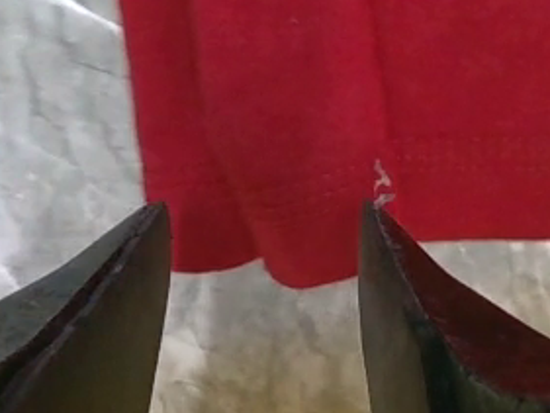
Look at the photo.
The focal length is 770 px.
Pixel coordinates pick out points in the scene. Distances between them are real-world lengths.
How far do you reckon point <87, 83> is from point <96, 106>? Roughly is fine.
6 mm

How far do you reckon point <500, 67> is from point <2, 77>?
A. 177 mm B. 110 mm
B

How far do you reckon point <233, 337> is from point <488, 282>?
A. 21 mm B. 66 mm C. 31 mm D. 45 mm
B

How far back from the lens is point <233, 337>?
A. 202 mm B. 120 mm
A

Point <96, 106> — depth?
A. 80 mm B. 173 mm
B

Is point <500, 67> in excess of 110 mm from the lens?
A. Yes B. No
A

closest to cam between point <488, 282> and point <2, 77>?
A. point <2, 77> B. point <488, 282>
A

